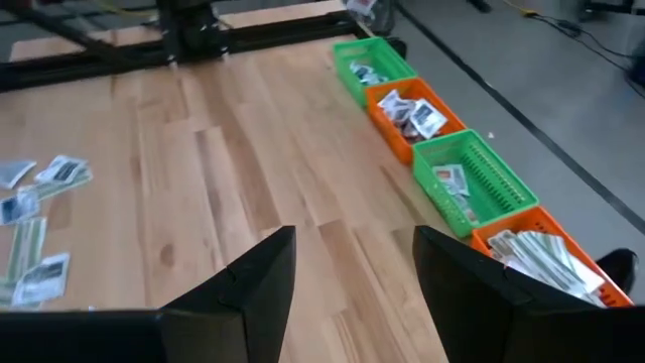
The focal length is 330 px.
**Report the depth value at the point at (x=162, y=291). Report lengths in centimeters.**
~38.9 centimeters

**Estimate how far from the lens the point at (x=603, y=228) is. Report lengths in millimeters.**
~1488 millimeters

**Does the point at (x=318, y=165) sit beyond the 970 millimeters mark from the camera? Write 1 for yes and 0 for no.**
0

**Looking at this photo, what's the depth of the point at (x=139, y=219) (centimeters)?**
~44.8 centimeters

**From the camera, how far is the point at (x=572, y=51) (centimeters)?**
~246.0 centimeters

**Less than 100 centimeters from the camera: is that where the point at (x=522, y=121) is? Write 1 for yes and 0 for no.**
0

